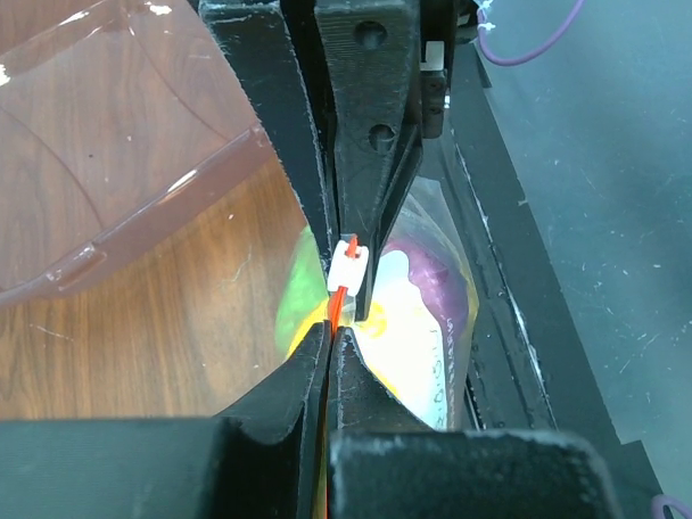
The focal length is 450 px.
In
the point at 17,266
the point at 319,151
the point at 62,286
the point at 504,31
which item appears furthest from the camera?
the point at 504,31

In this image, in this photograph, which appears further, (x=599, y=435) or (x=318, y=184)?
(x=599, y=435)

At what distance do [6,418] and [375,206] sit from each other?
0.41m

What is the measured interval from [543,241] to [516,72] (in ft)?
0.68

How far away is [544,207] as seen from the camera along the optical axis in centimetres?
43.8

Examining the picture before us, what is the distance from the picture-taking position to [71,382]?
1.290ft

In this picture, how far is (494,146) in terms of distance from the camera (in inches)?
18.24

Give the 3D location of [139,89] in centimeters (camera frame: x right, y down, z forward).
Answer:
(-23.2, -19.1, 50.1)

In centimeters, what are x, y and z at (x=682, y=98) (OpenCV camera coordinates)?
(37.2, -17.8, 47.7)

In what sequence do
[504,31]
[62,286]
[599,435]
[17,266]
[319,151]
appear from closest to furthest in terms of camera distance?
[319,151] → [62,286] → [599,435] → [17,266] → [504,31]

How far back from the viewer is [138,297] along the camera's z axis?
0.42 m

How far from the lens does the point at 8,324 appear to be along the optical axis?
1.352 ft

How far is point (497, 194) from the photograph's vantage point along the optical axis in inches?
17.46

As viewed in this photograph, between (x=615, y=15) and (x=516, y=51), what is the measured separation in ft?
0.45

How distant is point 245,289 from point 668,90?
0.51 m

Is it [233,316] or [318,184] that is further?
[233,316]

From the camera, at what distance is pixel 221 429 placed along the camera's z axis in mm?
36

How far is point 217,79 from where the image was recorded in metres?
0.50

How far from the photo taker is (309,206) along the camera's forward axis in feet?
0.50

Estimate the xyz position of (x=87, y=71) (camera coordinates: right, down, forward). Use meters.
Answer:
(-0.296, -0.215, 0.511)

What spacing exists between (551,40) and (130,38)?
49.5cm

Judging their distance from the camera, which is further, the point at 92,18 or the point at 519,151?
the point at 92,18

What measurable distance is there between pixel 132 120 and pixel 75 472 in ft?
1.74
